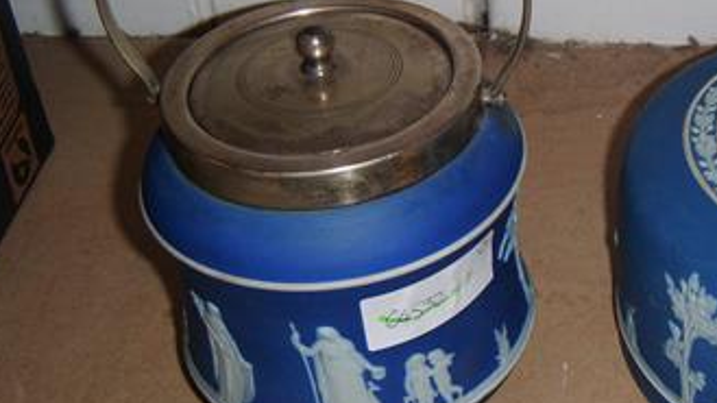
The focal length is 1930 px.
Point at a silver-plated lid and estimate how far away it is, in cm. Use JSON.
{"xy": [321, 101], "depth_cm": 67.0}
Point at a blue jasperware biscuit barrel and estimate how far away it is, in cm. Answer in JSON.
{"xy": [334, 201], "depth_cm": 65.0}
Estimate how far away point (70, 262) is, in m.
0.813
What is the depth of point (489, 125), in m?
0.694
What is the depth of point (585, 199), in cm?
84.7
